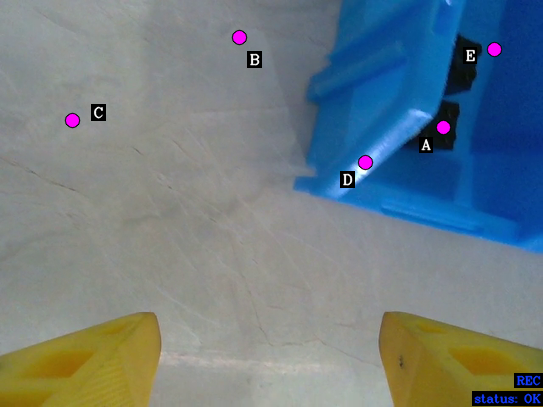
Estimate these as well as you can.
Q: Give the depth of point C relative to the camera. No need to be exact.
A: 18 cm
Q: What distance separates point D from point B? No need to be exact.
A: 12 cm
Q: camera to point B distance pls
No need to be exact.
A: 20 cm
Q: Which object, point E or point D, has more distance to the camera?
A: Point E
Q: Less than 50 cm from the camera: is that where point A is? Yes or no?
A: Yes
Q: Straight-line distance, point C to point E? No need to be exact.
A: 30 cm
